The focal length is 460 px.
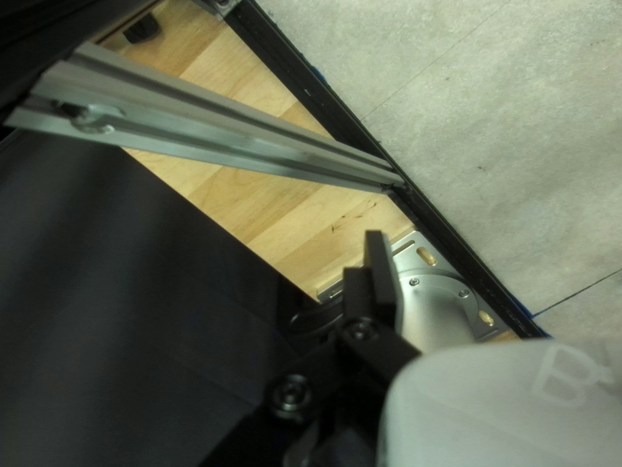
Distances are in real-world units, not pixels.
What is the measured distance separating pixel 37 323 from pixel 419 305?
32.5 centimetres

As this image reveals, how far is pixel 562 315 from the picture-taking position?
505 mm

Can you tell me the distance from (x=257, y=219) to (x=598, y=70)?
29.8 cm

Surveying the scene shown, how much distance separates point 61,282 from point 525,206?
0.410 metres

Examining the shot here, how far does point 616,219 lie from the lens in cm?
43.0

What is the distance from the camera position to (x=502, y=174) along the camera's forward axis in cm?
39.7

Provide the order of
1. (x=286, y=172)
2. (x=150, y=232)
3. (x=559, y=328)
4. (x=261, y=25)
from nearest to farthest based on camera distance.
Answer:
(x=286, y=172)
(x=261, y=25)
(x=150, y=232)
(x=559, y=328)

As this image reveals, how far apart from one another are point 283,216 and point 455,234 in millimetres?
163

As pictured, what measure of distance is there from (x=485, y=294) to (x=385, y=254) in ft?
1.245

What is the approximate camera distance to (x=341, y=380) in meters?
0.100

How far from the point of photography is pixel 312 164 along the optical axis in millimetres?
246

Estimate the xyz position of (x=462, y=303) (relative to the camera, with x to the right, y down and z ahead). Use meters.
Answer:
(0.151, 0.070, 0.459)

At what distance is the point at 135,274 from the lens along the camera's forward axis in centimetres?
43.3

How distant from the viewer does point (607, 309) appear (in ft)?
1.647

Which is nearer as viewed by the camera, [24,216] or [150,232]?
[24,216]

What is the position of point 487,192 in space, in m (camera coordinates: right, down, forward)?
(0.157, -0.036, 0.409)

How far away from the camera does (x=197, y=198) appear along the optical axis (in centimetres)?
40.7

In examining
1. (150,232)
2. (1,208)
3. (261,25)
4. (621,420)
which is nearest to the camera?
(621,420)

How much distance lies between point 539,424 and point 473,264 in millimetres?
404

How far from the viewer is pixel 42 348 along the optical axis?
0.358 m

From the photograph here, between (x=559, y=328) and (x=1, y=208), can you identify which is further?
(x=559, y=328)

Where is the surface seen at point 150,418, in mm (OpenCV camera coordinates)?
(-135, 156, 393)

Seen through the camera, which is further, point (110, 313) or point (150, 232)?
point (150, 232)
